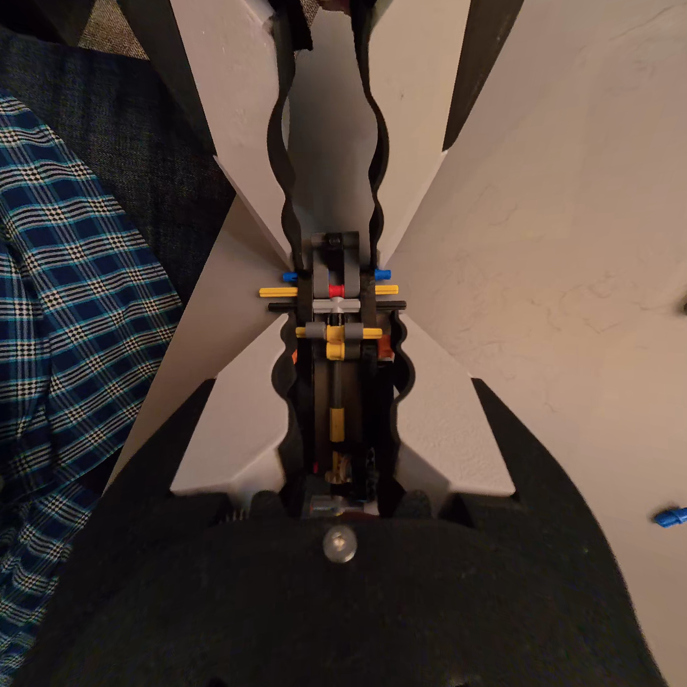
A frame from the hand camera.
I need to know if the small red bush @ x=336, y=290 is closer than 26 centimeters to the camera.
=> yes
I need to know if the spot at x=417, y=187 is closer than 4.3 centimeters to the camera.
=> no
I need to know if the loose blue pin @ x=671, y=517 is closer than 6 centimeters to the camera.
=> no
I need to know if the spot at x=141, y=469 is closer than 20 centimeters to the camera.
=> yes
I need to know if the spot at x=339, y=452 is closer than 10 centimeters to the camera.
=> no
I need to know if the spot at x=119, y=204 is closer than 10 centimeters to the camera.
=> no
